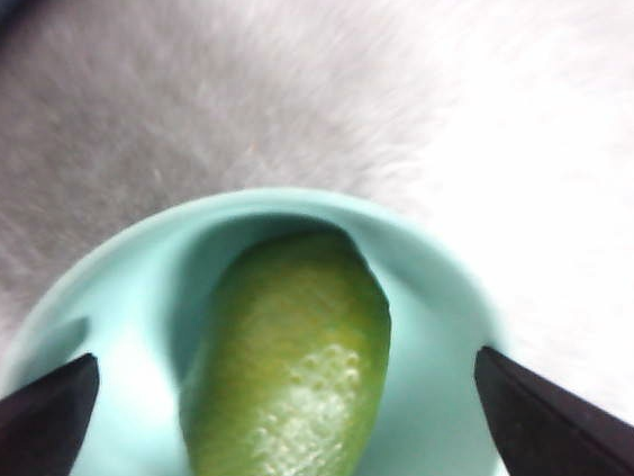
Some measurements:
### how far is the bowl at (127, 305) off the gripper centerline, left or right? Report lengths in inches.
It's 2.0 inches left.

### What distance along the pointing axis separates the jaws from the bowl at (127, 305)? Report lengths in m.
Still 0.034 metres.

